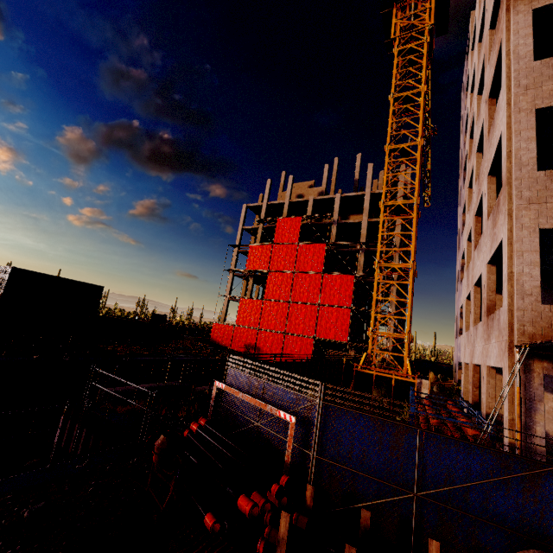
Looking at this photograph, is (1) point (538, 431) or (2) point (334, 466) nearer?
(2) point (334, 466)

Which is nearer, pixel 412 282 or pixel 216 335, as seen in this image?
pixel 412 282

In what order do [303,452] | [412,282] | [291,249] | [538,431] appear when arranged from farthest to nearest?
[291,249] > [412,282] > [538,431] > [303,452]

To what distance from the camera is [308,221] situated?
130 ft

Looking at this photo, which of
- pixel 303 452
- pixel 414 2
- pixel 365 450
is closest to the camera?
pixel 365 450

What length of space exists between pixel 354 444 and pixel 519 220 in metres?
7.90

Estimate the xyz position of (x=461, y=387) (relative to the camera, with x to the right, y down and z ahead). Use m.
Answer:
(11.86, 7.10, 17.69)

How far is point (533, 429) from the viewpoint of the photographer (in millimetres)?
6926

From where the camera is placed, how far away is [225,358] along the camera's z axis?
103 ft

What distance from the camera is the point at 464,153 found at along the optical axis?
23.6 metres

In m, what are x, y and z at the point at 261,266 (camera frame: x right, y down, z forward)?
(-2.14, -1.41, 39.19)

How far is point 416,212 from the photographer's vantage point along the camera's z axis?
66.7 ft

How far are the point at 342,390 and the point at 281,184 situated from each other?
135 feet

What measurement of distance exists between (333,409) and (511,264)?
6770 millimetres

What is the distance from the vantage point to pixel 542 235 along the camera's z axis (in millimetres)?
9227

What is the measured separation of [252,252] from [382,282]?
22.7 metres

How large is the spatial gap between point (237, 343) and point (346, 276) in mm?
17259

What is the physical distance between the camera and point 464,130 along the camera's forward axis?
2462 cm

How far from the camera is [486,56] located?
45.1ft

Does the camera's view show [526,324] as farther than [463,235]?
No

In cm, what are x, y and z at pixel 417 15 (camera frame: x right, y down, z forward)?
(1340, -2478, 2622)

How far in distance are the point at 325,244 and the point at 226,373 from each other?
28317mm

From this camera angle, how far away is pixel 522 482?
14.9 ft
